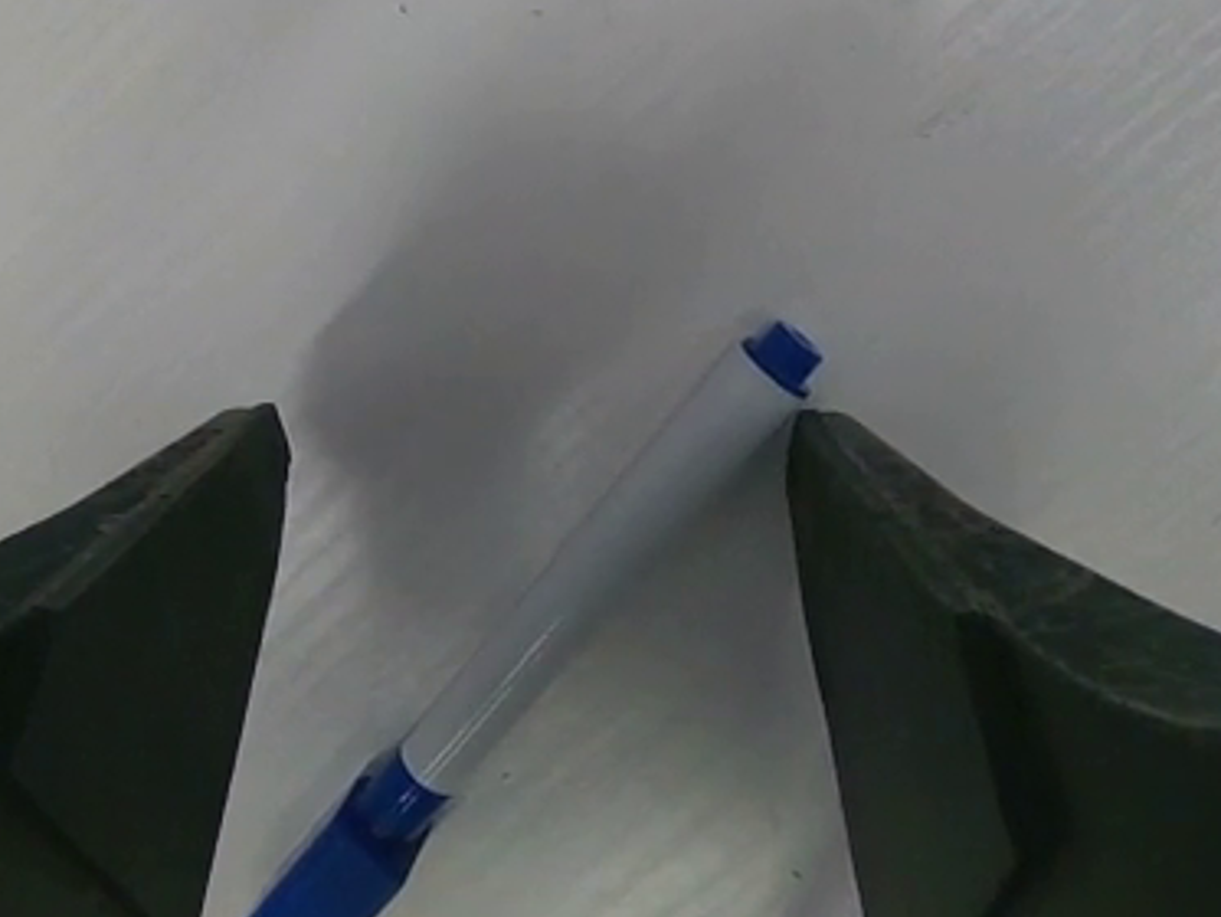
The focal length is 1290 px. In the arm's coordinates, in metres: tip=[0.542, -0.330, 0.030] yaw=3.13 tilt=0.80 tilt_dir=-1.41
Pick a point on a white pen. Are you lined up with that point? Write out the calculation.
White pen: pixel (594, 584)
Going straight down, the gripper lands at: (543, 421)
Offset right in the picture: about 0.006 m
Offset up in the picture: about -0.020 m
Picture right, in the arm's axes = (cos(yaw), sin(yaw)) = (cos(3.13), sin(3.13)) = (-1.000, 0.012)
Picture up, in the arm's axes = (-sin(yaw), cos(yaw)) = (-0.012, -1.000)
Move = offset right * picture right + offset up * picture up = 0.006 * (-1.000, 0.012) + (-0.020) * (-0.012, -1.000) = (-0.006, 0.020) m
New position = tip + move = (0.542, -0.330) + (-0.006, 0.020) = (0.536, -0.310) m
Length of the move = sqrt((-0.006)^2 + 0.020^2) = 0.021 m
Lined up (within 0.02 m)? 0.021 >= 0.02, so no
